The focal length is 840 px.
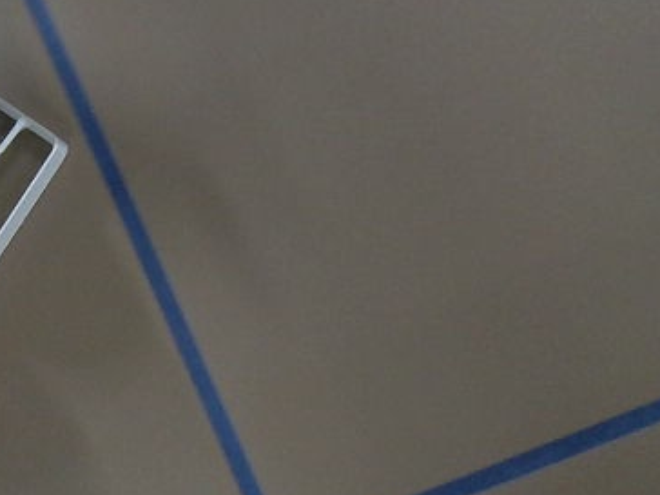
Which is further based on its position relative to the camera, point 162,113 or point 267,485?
point 162,113

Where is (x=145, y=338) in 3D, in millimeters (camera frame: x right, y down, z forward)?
(-92, 45, 414)

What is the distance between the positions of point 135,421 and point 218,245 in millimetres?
97

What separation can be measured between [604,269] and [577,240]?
0.018m

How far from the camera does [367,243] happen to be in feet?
1.358

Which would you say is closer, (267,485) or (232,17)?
(267,485)

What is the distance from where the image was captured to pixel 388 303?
410 millimetres

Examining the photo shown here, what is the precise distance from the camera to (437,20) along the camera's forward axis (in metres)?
0.426

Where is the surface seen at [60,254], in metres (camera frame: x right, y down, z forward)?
(-0.138, 0.003, 0.422)

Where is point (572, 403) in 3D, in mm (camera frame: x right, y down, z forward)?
(111, 72, 399)

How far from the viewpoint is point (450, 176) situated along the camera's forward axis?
41.6 centimetres

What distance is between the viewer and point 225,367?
1.346 ft

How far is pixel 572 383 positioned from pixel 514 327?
0.036 meters

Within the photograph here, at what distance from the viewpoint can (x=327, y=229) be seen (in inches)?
16.38

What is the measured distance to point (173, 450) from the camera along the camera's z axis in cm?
40.6

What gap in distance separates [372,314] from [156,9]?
191mm

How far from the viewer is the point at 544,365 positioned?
0.402m

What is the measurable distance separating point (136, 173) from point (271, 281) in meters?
0.089

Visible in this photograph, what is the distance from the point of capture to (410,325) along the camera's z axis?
408mm

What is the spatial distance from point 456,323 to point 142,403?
0.158 m
